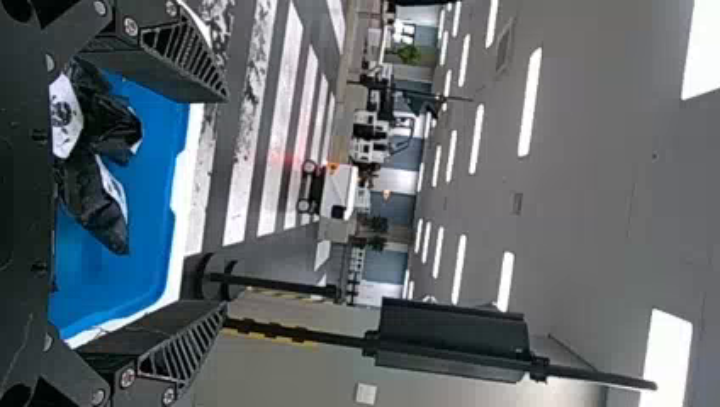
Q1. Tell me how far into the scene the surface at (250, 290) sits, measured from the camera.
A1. The depth is 330 cm.

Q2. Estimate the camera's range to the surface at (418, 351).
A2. Depth: 168 cm.

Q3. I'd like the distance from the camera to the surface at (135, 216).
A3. It's roughly 47 cm from the lens.

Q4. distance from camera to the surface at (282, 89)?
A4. Its depth is about 351 cm.

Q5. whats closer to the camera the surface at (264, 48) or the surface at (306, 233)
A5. Going with the surface at (264, 48).

